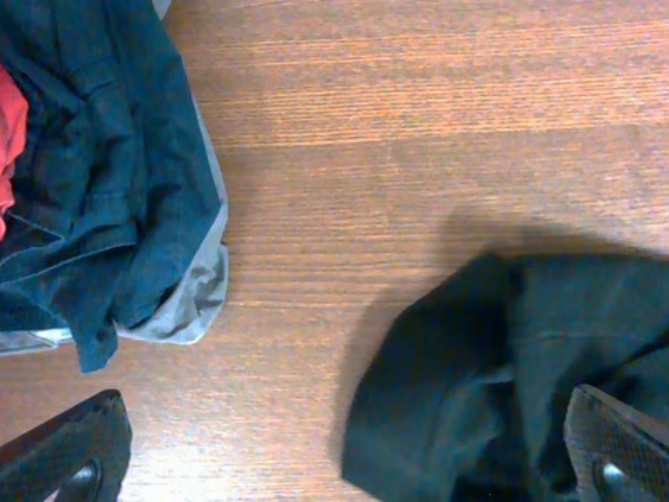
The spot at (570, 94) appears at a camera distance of 27cm.
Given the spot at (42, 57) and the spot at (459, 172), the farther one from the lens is the spot at (459, 172).
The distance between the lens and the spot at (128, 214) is 24cm.
